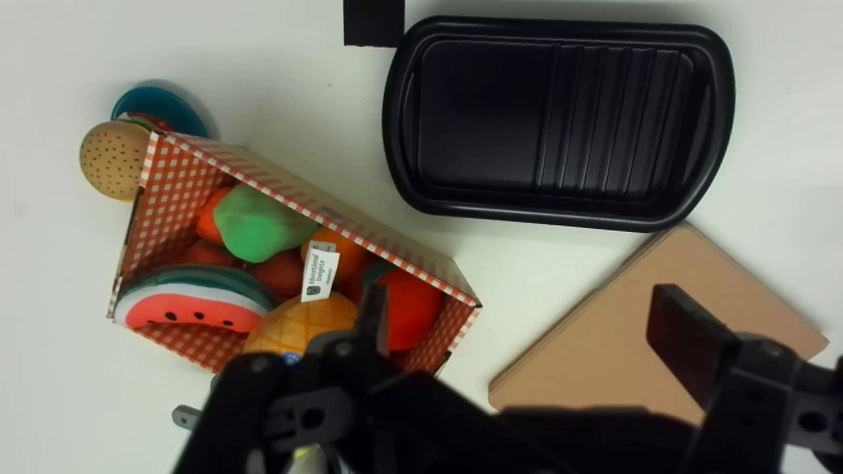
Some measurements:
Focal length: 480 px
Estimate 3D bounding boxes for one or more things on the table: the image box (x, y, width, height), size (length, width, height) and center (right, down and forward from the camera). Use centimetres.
- black tray: [383, 17, 351, 215]; [25.2, 15.1, 2.6]; [9.9, -8.7, 38.1] cm

